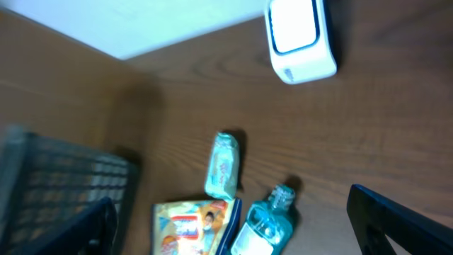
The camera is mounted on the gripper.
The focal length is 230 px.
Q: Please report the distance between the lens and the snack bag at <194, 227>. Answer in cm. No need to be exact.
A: It's roughly 42 centimeters from the lens.
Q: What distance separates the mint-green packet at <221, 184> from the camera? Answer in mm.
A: Looks like 405 millimeters.
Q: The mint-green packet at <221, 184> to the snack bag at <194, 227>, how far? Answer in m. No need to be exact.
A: About 0.10 meters apart.
